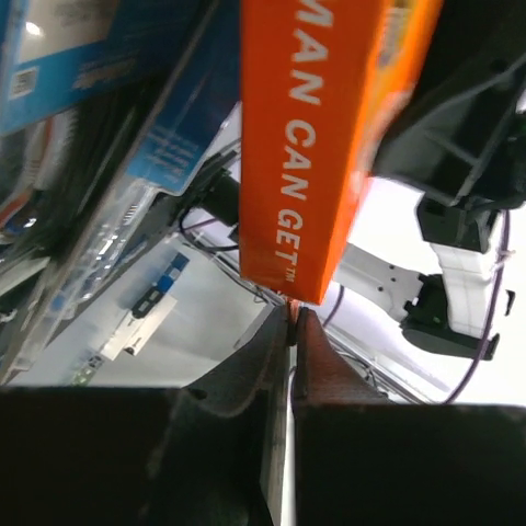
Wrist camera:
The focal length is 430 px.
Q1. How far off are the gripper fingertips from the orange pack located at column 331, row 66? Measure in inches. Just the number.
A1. 3.4

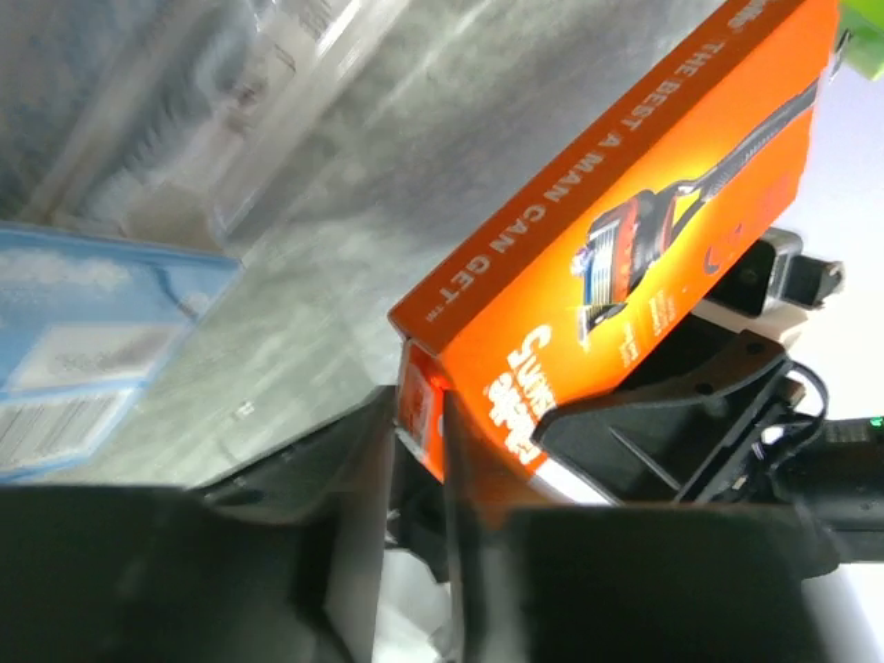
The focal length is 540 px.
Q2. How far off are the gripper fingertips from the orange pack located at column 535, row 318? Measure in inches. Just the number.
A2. 1.7

